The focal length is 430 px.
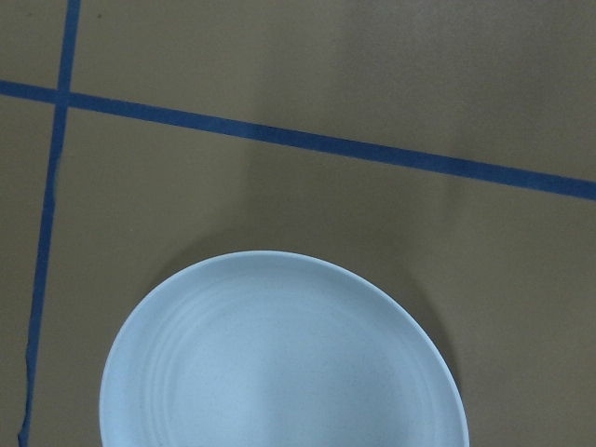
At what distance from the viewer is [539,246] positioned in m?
0.249

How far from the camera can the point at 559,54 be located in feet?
0.784

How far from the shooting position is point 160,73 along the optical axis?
0.922ft

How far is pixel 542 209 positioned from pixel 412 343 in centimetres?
10.7

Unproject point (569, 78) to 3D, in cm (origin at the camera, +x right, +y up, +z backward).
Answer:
(15.1, 8.0, -23.9)

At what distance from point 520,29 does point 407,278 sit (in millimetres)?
156

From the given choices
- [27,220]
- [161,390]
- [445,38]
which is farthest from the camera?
[27,220]

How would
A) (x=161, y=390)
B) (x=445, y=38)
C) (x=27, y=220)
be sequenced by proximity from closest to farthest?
1. (x=445, y=38)
2. (x=161, y=390)
3. (x=27, y=220)

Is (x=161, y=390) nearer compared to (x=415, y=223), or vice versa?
(x=415, y=223)

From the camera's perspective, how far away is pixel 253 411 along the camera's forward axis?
28.1cm

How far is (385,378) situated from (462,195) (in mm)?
120

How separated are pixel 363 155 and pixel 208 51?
0.119 m

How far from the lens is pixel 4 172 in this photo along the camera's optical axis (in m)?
0.309

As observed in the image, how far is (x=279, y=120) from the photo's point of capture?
0.886 ft

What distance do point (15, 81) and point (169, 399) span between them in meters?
0.245

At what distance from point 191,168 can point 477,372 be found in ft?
0.725

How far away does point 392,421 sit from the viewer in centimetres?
26.3

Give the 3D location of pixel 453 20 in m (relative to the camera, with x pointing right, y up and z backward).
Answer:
(0.088, 0.116, -0.247)

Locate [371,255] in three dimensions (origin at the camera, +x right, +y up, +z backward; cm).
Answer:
(4.5, -2.1, -26.8)

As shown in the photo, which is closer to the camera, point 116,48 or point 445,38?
point 445,38

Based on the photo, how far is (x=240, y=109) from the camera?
0.274 m

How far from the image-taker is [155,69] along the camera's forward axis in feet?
0.924
